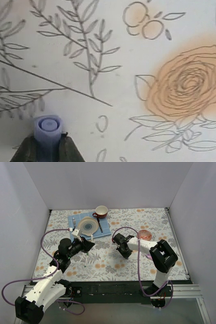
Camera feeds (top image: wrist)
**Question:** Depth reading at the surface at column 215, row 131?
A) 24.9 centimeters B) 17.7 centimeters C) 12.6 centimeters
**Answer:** B)

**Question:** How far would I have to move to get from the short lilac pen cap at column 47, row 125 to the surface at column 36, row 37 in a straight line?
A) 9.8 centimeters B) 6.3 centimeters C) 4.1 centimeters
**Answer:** C)

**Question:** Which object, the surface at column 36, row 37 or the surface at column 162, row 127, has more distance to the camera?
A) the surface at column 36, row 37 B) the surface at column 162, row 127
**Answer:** B)

